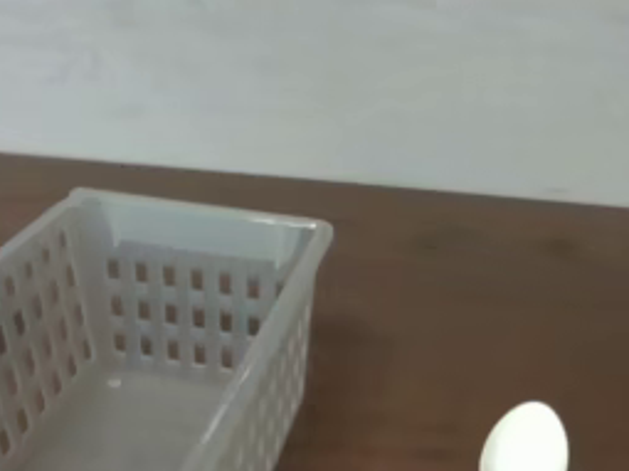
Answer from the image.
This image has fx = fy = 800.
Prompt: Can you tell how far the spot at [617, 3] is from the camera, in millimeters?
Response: ~534 millimeters

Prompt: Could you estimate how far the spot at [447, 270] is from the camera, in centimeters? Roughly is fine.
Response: ~51 centimeters

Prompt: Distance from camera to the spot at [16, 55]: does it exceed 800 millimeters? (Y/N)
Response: N

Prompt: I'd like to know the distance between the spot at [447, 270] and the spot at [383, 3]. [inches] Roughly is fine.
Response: ~8 inches

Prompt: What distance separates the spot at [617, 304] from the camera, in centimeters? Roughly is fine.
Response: ~48 centimeters

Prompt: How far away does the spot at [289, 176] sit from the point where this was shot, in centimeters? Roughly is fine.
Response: ~63 centimeters

